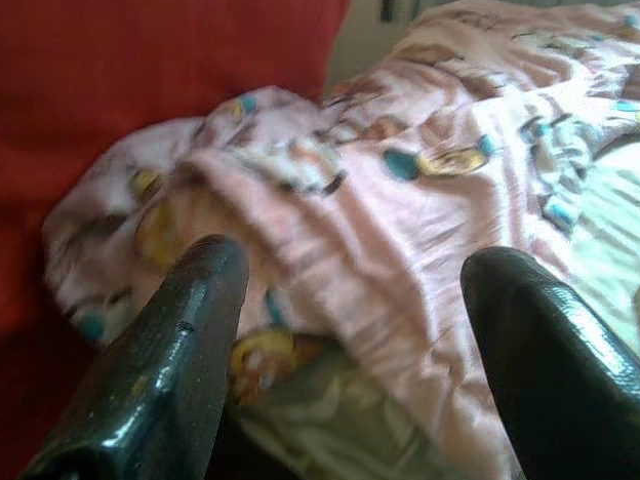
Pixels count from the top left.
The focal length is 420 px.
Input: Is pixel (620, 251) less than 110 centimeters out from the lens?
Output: yes
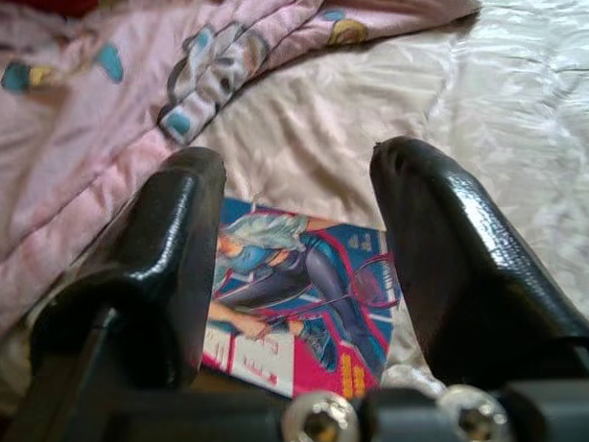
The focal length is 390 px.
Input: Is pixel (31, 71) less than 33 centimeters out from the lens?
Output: no
